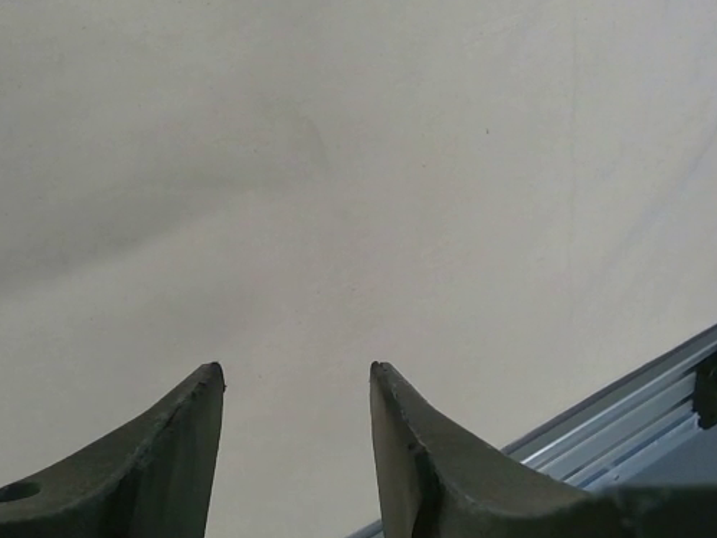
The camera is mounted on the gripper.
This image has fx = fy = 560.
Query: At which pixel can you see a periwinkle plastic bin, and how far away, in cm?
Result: no periwinkle plastic bin in view
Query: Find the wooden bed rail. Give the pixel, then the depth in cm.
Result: wooden bed rail not visible
Query: Could you estimate how far the aluminium rail near (637, 403) is from the fingertips of the gripper in cm? Just the number.
Result: 35.4
